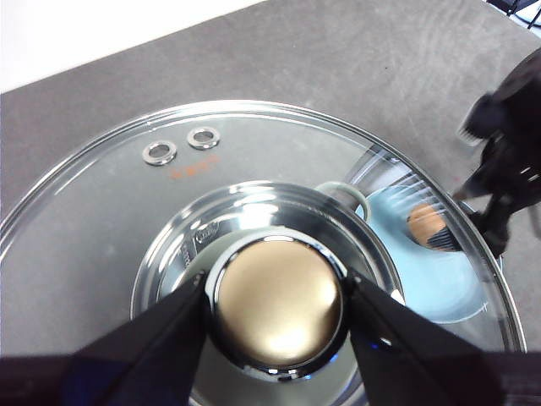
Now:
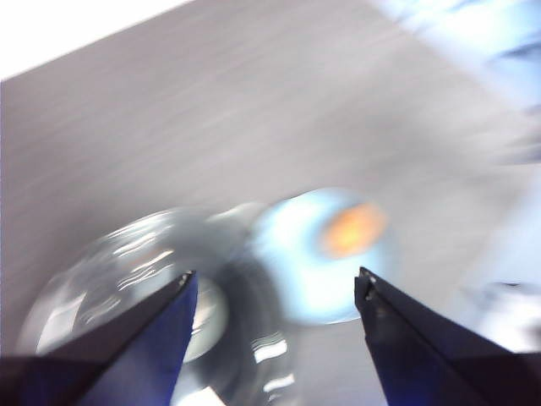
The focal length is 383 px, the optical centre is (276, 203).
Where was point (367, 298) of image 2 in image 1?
on the gripper
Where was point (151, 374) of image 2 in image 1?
on the gripper
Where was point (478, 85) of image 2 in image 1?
out of view
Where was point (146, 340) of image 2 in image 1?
on the gripper
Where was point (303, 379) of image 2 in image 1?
hidden
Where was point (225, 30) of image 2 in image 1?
[324, 23]
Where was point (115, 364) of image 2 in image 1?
on the gripper
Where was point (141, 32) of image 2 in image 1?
[243, 22]
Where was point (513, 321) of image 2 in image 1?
out of view
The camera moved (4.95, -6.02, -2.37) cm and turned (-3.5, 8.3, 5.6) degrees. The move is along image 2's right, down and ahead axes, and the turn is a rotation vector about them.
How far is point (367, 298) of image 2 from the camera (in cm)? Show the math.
Same point in image 1: it moves with the camera, so can't triangulate
Depth by eye ≈ 11.8 cm
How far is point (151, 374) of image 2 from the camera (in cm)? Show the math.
Same point in image 1: it moves with the camera, so can't triangulate
Depth by eye ≈ 9.5 cm
